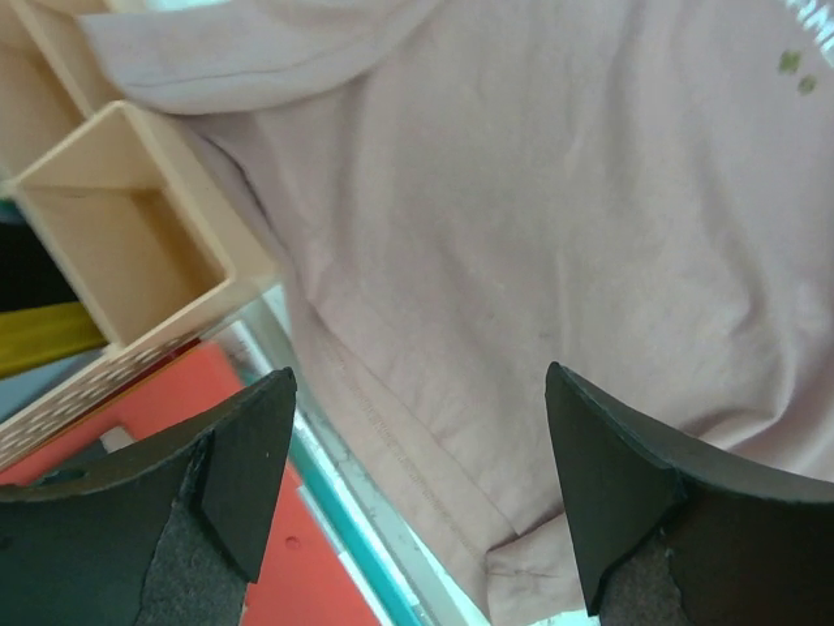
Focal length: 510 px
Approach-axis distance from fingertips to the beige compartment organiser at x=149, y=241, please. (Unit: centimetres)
12

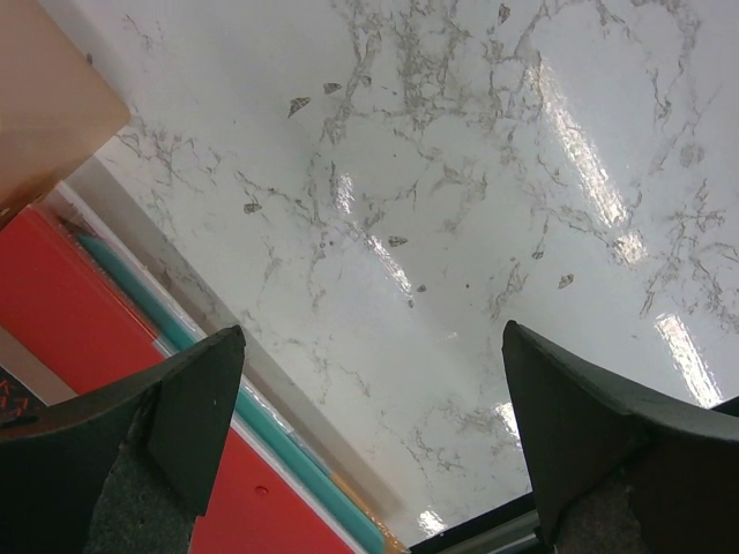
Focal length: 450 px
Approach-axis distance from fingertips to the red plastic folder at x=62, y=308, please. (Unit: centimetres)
6

